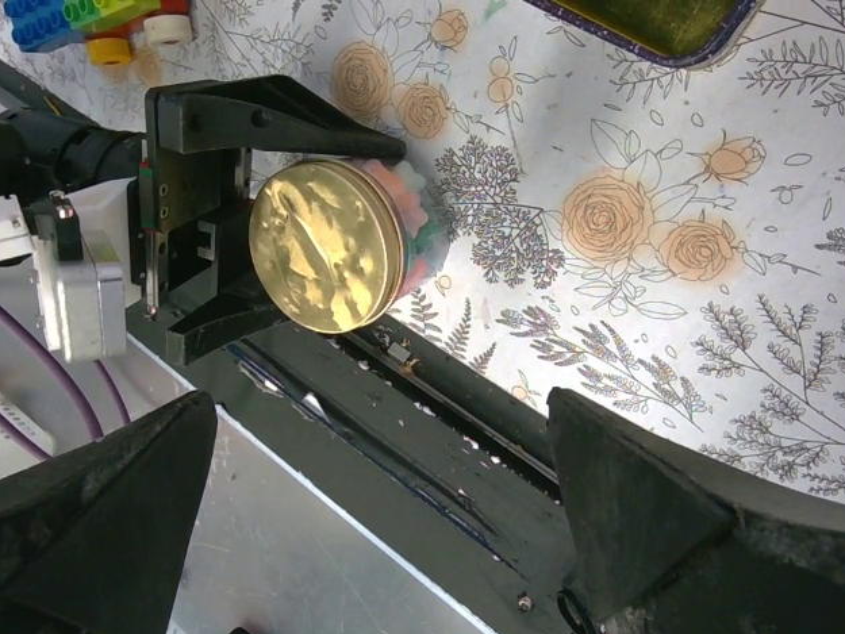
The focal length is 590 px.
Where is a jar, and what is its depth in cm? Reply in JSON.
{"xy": [346, 229], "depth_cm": 26.4}
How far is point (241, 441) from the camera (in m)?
0.468
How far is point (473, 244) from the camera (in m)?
0.307
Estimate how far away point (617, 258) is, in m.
0.270
